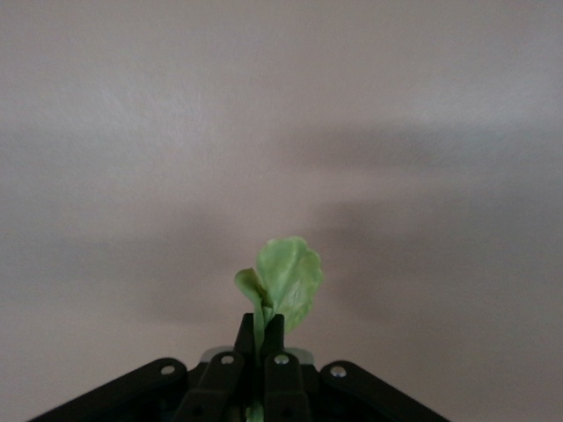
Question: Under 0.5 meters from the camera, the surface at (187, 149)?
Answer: Yes

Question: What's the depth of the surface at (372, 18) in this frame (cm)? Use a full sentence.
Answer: Measured from the camera, the surface at (372, 18) is 25.9 centimeters away.

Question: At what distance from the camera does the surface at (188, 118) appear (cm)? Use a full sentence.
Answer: The surface at (188, 118) lies at roughly 27.3 centimeters from the camera.

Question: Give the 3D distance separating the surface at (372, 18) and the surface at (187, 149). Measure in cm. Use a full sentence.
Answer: The straight-line distance between the surface at (372, 18) and the surface at (187, 149) is 17.7 centimeters.

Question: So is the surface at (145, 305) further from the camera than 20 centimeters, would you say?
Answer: Yes

